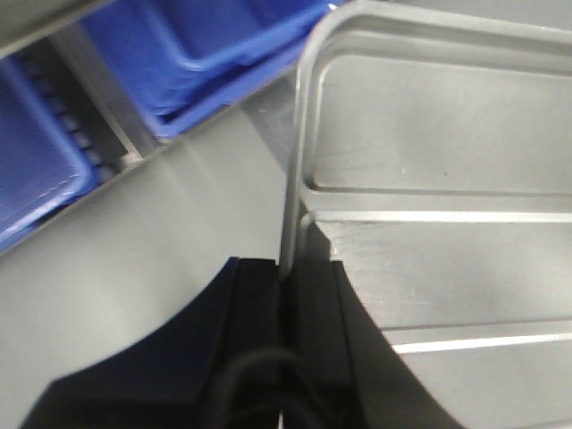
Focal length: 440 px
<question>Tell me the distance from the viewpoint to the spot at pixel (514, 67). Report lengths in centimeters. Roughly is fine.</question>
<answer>17cm from the camera.</answer>
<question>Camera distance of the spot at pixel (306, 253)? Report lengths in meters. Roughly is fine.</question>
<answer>It's 0.11m away.</answer>
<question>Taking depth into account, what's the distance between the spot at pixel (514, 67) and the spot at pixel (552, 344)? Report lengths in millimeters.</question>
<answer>My estimate is 120mm.</answer>
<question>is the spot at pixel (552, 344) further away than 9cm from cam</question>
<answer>Yes.</answer>
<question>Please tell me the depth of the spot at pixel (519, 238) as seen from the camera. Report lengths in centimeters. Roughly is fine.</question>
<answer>Around 18cm.</answer>
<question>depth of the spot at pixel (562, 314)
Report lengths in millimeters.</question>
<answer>The spot at pixel (562, 314) sits about 194mm away.</answer>
